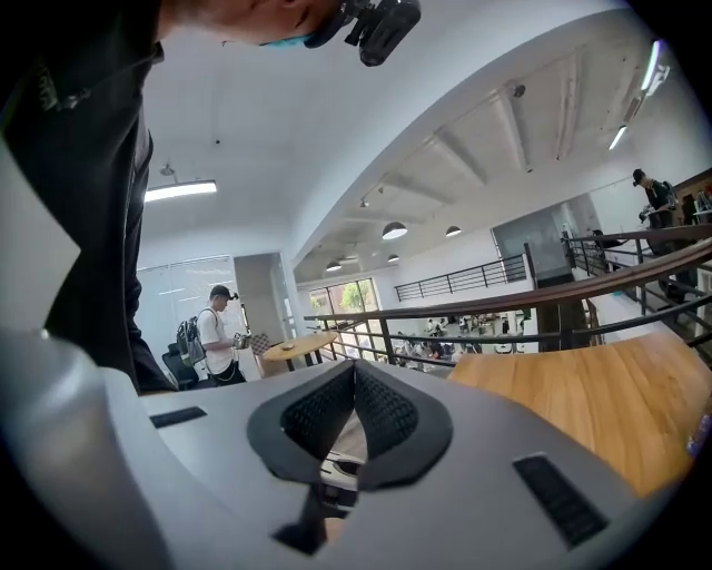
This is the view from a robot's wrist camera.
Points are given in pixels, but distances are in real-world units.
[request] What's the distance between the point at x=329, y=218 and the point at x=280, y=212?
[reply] ~1.585 meters
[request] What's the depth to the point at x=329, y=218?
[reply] ~1.797 meters
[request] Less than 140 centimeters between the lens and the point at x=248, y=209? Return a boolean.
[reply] false
